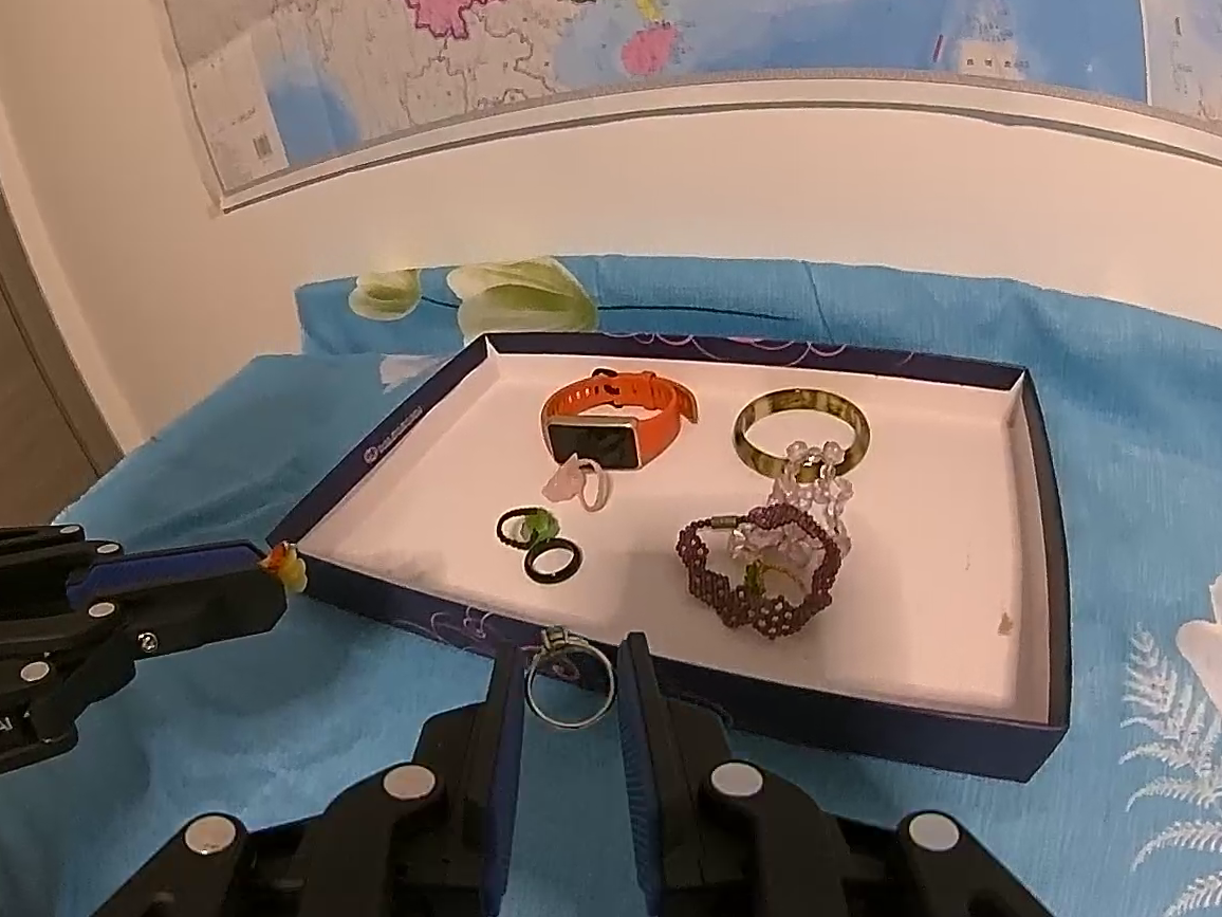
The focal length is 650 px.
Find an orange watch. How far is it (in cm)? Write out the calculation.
Position in the image: (624, 443)
Edges: (541, 416), (681, 423)
Apparent size = √((681 - 541)² + (423 - 416)²) = 140 px
Physical size ≈ 6.3 cm
Distance = focal length · physical size / apparent size = 650 · 6.3 / 140 = 29.2 cm
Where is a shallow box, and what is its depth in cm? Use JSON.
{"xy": [934, 658], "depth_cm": 17.8}
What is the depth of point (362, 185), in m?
0.466
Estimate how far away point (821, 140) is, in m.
0.288
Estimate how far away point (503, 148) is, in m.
0.388
